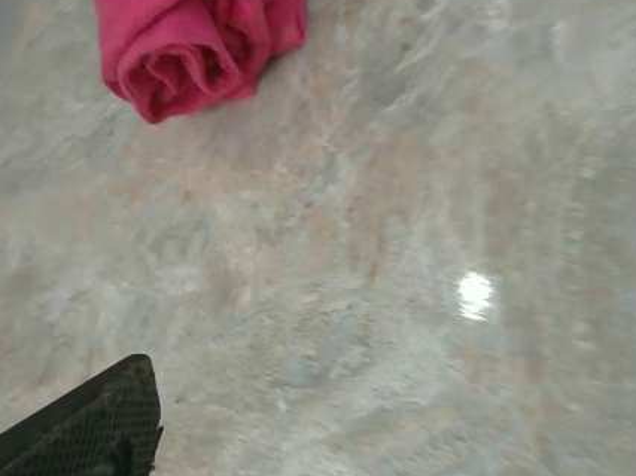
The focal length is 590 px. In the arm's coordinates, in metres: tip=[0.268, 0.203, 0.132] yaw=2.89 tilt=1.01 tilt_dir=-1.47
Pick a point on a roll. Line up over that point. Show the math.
Roll: pixel (186, 14)
Where the gripper would land: (588, 423)
Offset right in the image ≈ -0.156 m
Offset up in the image ≈ 0.190 m
Image right, in the arm's axes = (cos(yaw), sin(yaw)) = (cos(2.89), sin(2.89)) = (-0.969, 0.249)
Image up, in the arm's axes = (-sin(yaw), cos(yaw)) = (-0.249, -0.969)
Move = offset right × image right + offset up × image up = -0.156 × (-0.969, 0.249) + 0.190 × (-0.249, -0.969) = (0.104, -0.223) m
New position = tip + move = (0.268, 0.203) + (0.104, -0.223) = (0.372, -0.020) m
Distance to move = √(0.104² + (-0.223)²) = 0.246 m
Already lined up (within 0.02 m)? 0.246 ≥ 0.02, so no
